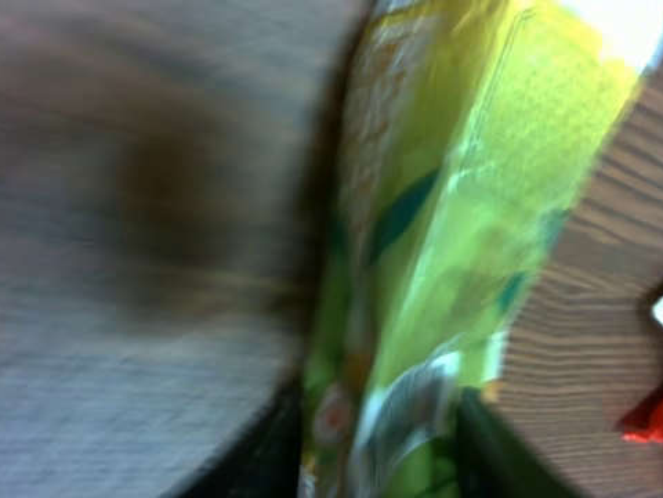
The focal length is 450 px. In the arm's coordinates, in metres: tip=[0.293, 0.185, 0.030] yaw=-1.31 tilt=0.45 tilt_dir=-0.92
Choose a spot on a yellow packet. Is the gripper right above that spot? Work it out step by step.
Yellow packet: pixel (464, 181)
Going straight down, the gripper lands at: (323, 339)
Error right in the image ~ 0.010 m
Error up in the image ~ 0.049 m
Image right, in the arm's axes = (cos(yaw), sin(yaw)) = (cos(-1.31), sin(-1.31)) = (0.258, -0.966)
Image up, in the arm's axes = (-sin(yaw), cos(yaw)) = (0.966, 0.258)
Move = error right * image right + error up * image up = 0.010 * (0.258, -0.966) + 0.049 * (0.966, 0.258) = (0.050, 0.003) m
New position = tip + move = (0.293, 0.185) + (0.050, 0.003) = (0.343, 0.188) m
Length of the move = sqrt(0.050**2 + 0.003**2) = 0.050 m
Lined up (within 0.02 m)? 0.050 >= 0.02, so no
